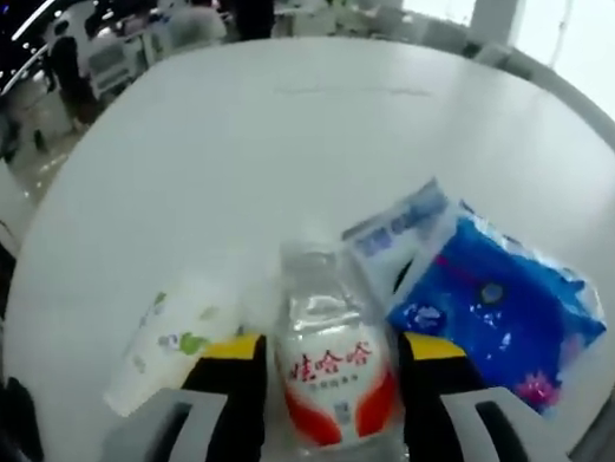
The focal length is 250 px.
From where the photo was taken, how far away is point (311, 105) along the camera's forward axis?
33.2cm

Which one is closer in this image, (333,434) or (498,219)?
(333,434)

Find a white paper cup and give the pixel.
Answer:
(162, 342)

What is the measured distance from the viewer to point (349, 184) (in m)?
0.23

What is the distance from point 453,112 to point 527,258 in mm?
366

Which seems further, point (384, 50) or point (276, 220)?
point (384, 50)

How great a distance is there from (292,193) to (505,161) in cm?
31.0

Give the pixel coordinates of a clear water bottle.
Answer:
[339, 384]

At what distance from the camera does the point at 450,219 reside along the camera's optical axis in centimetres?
11.5

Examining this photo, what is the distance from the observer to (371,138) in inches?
10.97

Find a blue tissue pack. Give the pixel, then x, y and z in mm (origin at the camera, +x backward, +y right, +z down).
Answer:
(498, 313), at (-103, 104, 46)

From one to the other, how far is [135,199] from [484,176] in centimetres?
40.3

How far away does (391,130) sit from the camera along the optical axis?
0.29 m

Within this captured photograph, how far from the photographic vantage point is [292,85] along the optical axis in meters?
0.39

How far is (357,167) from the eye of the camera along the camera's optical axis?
0.24 m

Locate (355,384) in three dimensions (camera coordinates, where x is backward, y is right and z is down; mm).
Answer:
(-79, 17, 57)

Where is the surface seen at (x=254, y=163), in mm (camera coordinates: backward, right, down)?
(-249, -56, -69)

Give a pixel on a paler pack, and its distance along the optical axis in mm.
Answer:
(398,229), 179 mm

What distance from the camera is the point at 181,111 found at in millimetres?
345

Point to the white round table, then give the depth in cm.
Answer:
(298,118), 30.7 cm

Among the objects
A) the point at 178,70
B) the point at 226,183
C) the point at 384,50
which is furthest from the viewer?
the point at 384,50

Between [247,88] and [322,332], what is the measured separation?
0.43m
